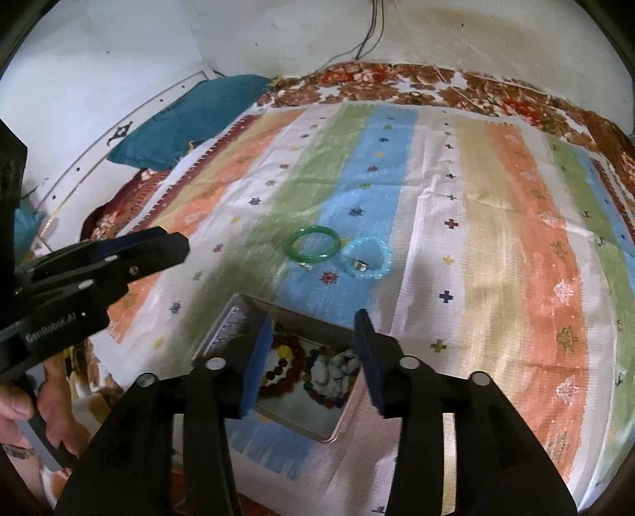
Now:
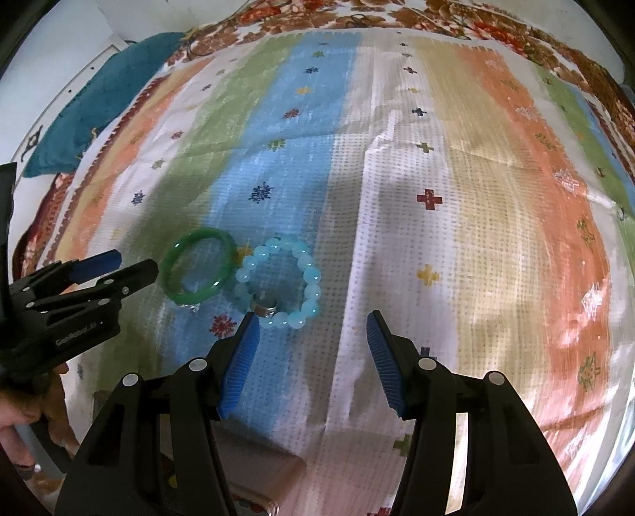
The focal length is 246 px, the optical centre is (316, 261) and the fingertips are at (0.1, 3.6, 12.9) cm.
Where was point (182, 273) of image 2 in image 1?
[300, 248]
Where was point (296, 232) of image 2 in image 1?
[378, 233]
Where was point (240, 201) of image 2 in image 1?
[342, 214]
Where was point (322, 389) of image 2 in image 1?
[389, 312]
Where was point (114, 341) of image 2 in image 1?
[228, 284]
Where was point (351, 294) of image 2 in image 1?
[408, 263]
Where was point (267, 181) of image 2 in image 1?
[360, 206]
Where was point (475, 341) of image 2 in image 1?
[475, 294]
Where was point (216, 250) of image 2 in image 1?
[325, 238]
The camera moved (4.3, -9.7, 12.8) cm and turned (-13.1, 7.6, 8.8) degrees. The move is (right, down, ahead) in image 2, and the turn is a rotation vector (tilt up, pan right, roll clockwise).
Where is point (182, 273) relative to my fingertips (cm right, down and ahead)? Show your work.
In image 1: (300, 248)
Lens distortion: significant, but it mostly cancels in the depth
Without the rotation = (300, 248) rotated by (13.1, -7.6, -8.8) degrees = (259, 195)
Parallax in y = 195 - 273 = -78 px
Pixels from centre = 195 - 261 = -66 px
Depth = (focal length * move down - pixels from centre * move ahead) / parallax = (246 * (-9.7) - (-66) * 12.8) / (-78) = (-2386.2 - (-844.8)) / (-78) = -1541.4 / (-78) = 19.8 cm
Right of the camera: about -12.1 cm
Down from the camera: about 1.0 cm
From the fingertips = (right, down, depth) - fingertips = (-12.1, 1.0, 19.8) - (0.1, 3.6, 12.9) = (-12.2, -2.6, 6.9) cm
Between the fingers? no
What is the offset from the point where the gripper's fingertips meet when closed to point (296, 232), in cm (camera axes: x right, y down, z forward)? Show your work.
In image 1: (378, 233)
Lens distortion: small
Without the rotation = (378, 233) rotated by (13.1, -7.6, -8.8) degrees = (337, 168)
Parallax in y = 168 - 232 = -64 px
Pixels from centre = 168 - 261 = -93 px
Depth = (focal length * move down - pixels from centre * move ahead) / parallax = (246 * (-9.7) - (-93) * 12.8) / (-64) = (-2386.2 - (-1190.4)) / (-64) = -1195.8 / (-64) = 18.7 cm
Right of the camera = (x - centre x) * depth / focal length = (296 - 316) * 18.7 / 246 = -1.5 cm
Down from the camera = (y - centre y) * depth / focal length = (232 - 261) * 18.7 / 246 = -2.2 cm
From the fingertips = (right, down, depth) - fingertips = (-1.5, -2.2, 18.7) - (0.1, 3.6, 12.9) = (-1.6, -5.8, 5.8) cm
Between the fingers? no
